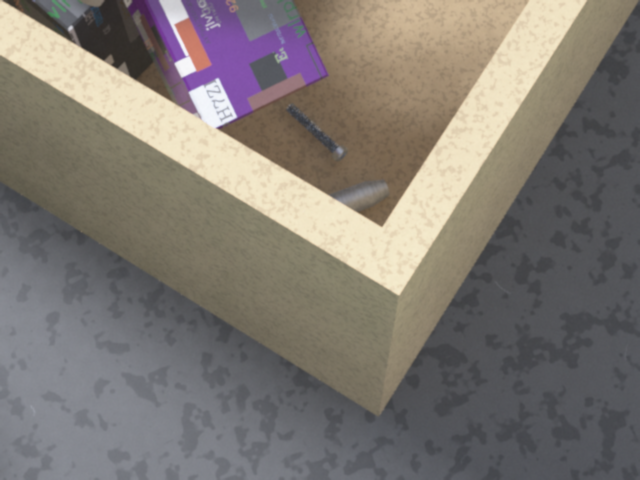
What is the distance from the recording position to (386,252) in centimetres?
34.6

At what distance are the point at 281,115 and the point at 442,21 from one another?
7.2cm

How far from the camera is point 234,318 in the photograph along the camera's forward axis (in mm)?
500

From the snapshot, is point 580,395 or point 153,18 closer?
point 153,18

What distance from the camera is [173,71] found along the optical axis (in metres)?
0.439

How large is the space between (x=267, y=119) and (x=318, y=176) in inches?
1.16

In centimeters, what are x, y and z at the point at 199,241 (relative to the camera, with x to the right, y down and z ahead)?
(-3.5, 0.0, 42.1)

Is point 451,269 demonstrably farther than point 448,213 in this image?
Yes

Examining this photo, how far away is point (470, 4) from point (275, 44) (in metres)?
0.135

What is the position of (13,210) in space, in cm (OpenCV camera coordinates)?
(-11.3, -1.1, 52.9)

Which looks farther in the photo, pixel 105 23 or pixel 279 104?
pixel 279 104

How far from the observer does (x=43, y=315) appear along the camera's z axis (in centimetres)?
51.7

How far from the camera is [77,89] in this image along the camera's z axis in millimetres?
359

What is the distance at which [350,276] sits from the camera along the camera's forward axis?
354 millimetres

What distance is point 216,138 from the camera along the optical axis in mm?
355

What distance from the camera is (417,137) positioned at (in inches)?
20.96

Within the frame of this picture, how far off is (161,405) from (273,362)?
1.67 inches
